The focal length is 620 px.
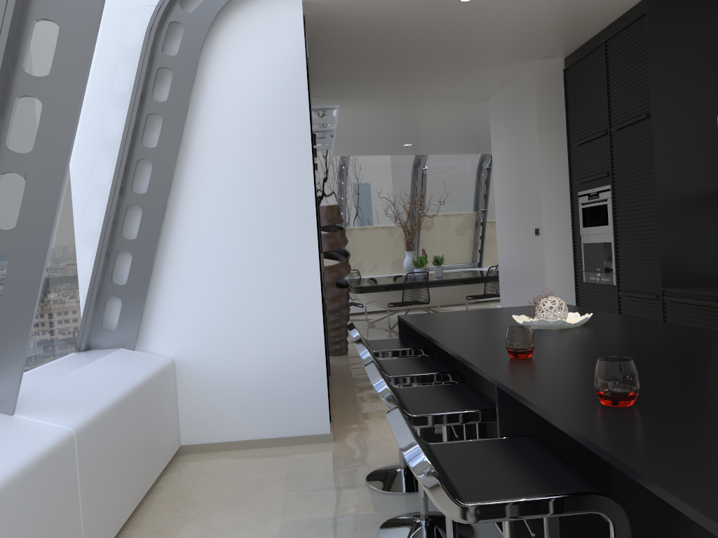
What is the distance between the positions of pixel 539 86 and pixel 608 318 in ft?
11.2

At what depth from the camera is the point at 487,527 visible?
274cm

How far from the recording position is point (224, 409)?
4.08 m

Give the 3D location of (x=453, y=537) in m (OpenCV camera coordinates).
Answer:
(0.32, 0.90, 2.08)

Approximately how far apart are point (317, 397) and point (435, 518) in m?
1.53

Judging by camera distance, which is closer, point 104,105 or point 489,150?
point 104,105

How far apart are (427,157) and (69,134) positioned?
1012 cm

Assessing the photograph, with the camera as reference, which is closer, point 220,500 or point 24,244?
point 24,244

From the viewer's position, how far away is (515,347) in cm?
206

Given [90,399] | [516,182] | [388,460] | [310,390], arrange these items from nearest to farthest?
1. [90,399]
2. [388,460]
3. [310,390]
4. [516,182]

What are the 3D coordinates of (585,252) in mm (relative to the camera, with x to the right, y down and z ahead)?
(2016, -147, 5545)

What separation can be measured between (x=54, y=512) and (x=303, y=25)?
10.3 ft

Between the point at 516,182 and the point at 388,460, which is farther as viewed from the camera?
the point at 516,182

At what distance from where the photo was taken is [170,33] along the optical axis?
4.00 metres

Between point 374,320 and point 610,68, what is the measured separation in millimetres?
6891

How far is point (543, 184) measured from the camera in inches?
226

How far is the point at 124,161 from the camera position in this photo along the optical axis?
3853 mm

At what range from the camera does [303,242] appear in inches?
161

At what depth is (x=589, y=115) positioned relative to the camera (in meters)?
5.29

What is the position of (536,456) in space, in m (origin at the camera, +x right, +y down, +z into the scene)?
(0.41, 0.44, 1.46)

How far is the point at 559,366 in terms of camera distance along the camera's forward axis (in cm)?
190

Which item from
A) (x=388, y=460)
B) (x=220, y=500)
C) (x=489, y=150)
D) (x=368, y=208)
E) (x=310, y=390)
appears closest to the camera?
(x=220, y=500)

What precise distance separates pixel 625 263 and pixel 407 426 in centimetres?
404
